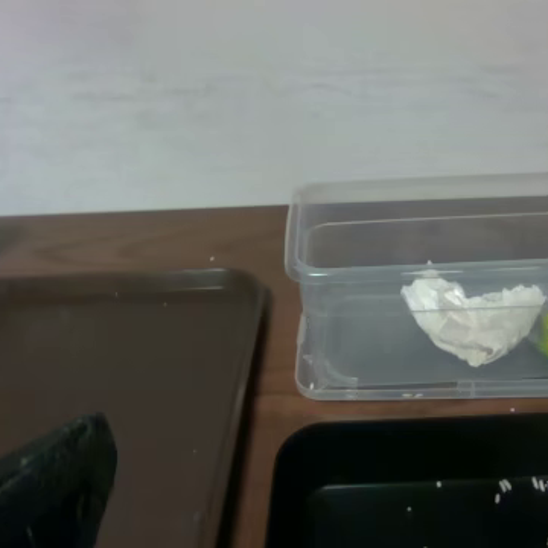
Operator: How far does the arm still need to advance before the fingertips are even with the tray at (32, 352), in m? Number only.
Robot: 0.251
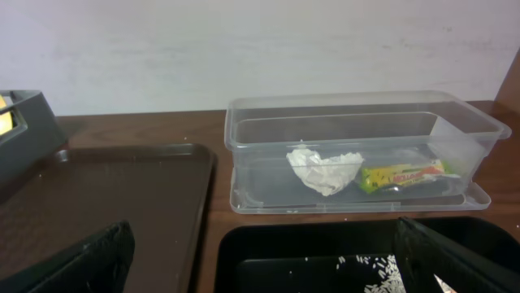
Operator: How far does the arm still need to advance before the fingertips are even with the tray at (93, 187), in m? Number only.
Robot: 0.253
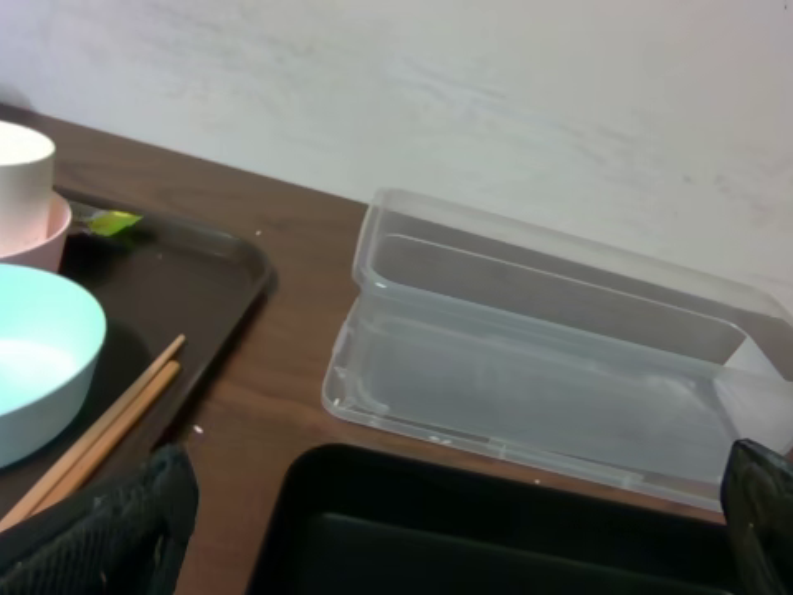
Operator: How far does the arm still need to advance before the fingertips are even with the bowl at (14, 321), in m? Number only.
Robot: 0.185
